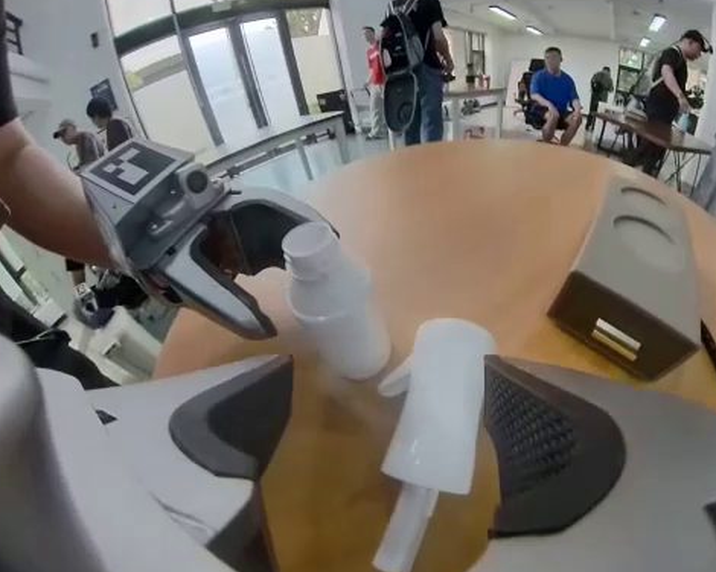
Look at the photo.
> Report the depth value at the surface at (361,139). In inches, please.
I'd say 192.5 in.
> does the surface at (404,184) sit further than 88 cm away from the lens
No.
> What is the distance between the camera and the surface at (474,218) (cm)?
Around 38.7 cm.
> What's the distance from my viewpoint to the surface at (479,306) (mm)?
It's about 276 mm away.
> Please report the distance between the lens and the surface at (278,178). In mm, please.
It's about 3858 mm away.
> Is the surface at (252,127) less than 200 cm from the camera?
No.
